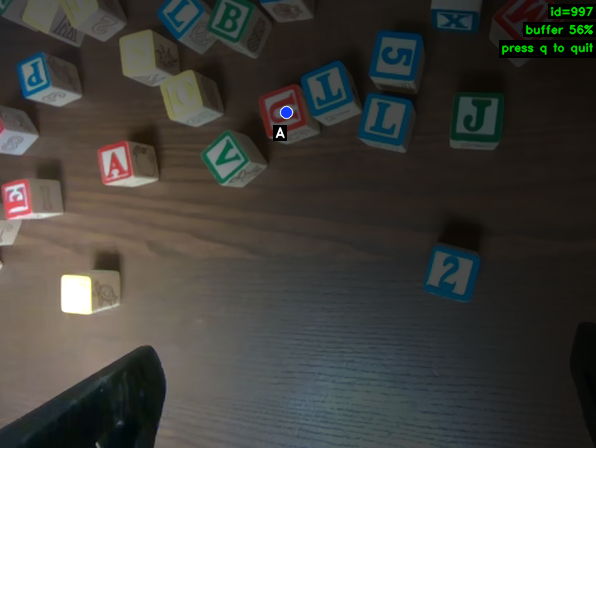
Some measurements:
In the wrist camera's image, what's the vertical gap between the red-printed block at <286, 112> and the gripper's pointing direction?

Up by 2.5cm

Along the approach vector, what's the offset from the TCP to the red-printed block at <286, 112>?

20.8cm

